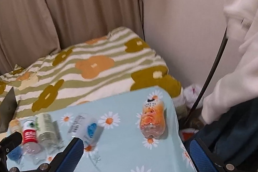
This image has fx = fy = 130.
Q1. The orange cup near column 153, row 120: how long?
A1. about 9.6 centimeters

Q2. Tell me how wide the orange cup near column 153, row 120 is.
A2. about 5.5 centimeters

